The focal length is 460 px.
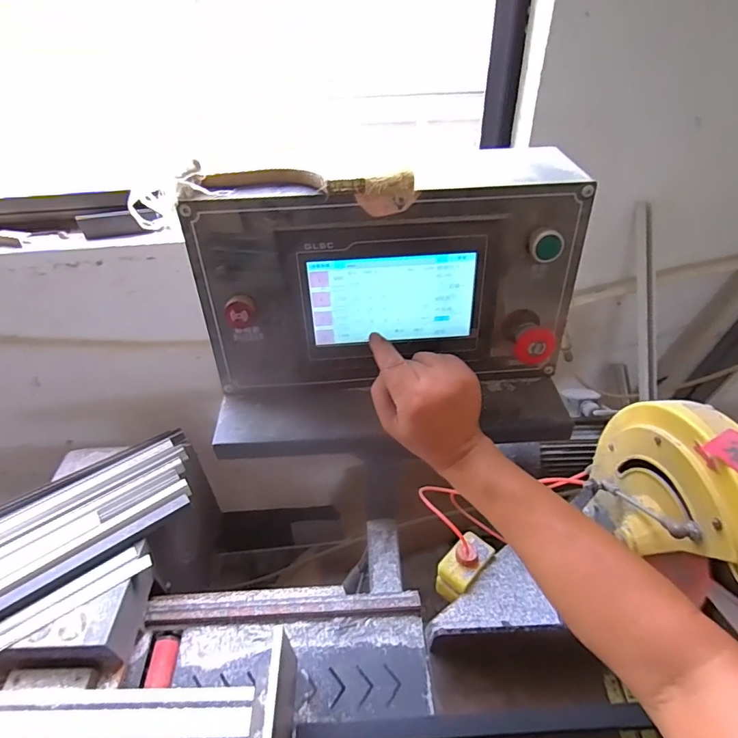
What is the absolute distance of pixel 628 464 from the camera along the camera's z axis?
1.981 ft

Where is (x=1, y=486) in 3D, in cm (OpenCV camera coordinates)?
(-102.1, 32.6, 128.9)

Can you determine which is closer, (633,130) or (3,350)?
(633,130)

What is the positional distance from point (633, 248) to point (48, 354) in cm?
122.8

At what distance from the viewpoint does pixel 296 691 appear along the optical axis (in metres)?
0.712

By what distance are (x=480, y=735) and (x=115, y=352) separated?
39.02 inches

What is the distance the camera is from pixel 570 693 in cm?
68.1

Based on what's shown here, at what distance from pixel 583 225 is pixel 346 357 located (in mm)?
253

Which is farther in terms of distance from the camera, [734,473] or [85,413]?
[85,413]

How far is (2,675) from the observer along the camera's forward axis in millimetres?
701

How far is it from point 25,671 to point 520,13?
4.036ft

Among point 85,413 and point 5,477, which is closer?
point 85,413

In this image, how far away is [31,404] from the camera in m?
1.096

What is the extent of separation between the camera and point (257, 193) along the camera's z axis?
1.304ft

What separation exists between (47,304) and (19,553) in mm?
460

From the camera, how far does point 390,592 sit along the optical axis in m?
0.836

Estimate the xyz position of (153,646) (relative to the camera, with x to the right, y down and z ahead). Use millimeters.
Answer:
(-359, 461, 772)

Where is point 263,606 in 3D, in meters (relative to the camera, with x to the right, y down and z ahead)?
(-0.181, 0.408, 0.797)

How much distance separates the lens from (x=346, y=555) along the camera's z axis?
1345 millimetres

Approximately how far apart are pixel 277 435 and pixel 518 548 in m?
0.241

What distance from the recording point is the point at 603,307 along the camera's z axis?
1044mm

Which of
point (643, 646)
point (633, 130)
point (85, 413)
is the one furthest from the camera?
point (85, 413)

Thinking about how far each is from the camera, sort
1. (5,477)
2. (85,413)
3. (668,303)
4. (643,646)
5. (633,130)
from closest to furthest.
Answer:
(643,646) → (633,130) → (668,303) → (85,413) → (5,477)
